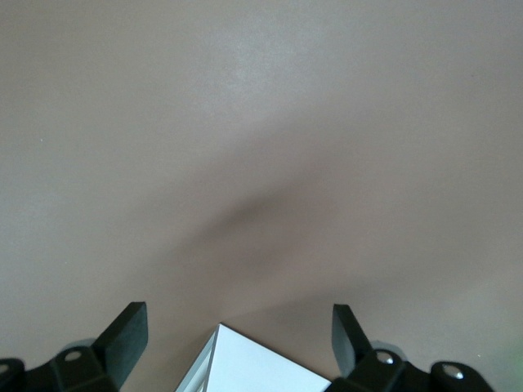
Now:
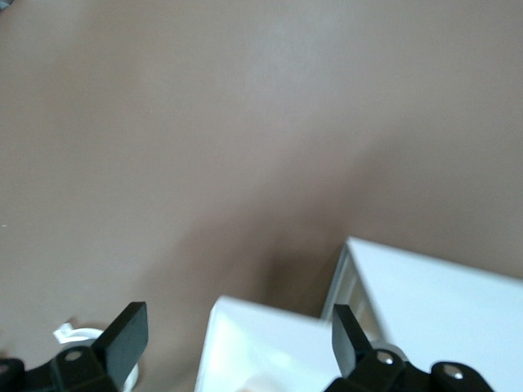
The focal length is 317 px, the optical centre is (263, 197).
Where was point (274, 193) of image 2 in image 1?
[158, 264]
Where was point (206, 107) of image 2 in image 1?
[106, 158]
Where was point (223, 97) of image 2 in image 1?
[127, 154]
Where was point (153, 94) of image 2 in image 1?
[47, 124]
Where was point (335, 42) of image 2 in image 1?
[258, 141]
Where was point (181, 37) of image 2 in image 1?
[96, 77]
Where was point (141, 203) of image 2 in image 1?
[5, 233]
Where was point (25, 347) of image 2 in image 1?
out of view
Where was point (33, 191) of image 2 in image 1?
out of view
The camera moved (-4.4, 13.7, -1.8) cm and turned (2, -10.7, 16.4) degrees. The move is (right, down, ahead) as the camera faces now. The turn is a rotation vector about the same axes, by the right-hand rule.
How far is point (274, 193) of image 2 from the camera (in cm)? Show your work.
Same point in image 1: (158, 264)
Lens distortion: small
With the camera's turn undone = (158, 264) rotated by (-2, 10.7, -16.4) degrees = (243, 291)
Shift in y = 291 - 193 = 98 px
Pixels from centre = 291 - 197 = 94 px
Depth = (focal length * move down - pixels from centre * move ahead) / shift = (317 * 13.7 - 94 * (-1.8)) / 98 = (4342.9 - (-169.2)) / 98 = 4512.1 / 98 = 46.0 cm
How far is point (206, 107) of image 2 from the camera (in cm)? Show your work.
Same point in image 1: (106, 158)
Lens distortion: small
With the camera's turn undone = (106, 158) rotated by (-2, 10.7, -16.4) degrees = (171, 206)
Shift in y = 206 - 107 = 99 px
Pixels from centre = 206 - 197 = 9 px
Depth = (focal length * move down - pixels from centre * move ahead) / shift = (317 * 13.7 - 9 * (-1.8)) / 99 = (4342.9 - (-16.2)) / 99 = 4359.1 / 99 = 44.0 cm
